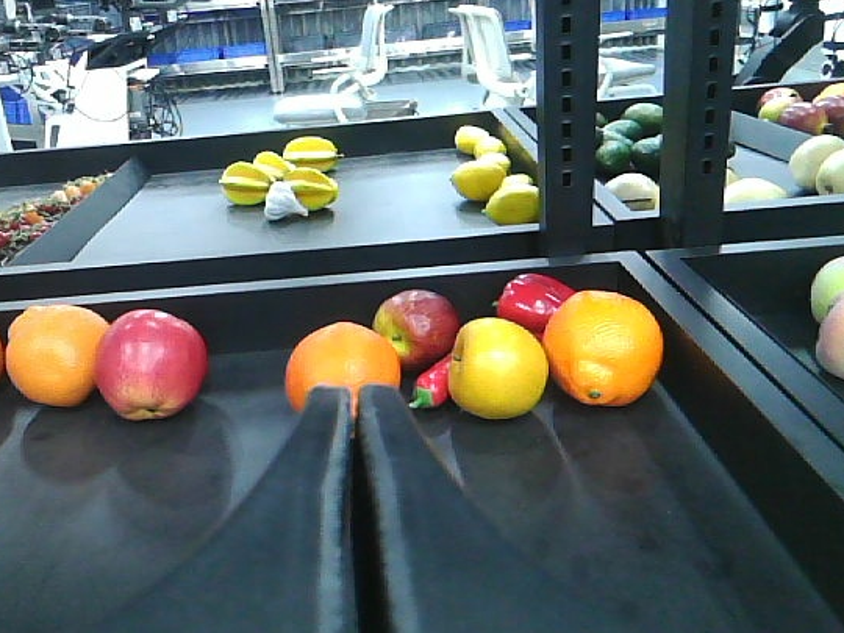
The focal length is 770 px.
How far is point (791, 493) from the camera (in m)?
0.48
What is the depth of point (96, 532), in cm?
55.8
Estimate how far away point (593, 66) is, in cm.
75.0
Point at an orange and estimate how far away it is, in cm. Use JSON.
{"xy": [602, 339], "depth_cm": 61.7}
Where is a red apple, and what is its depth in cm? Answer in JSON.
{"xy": [152, 366], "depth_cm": 65.3}
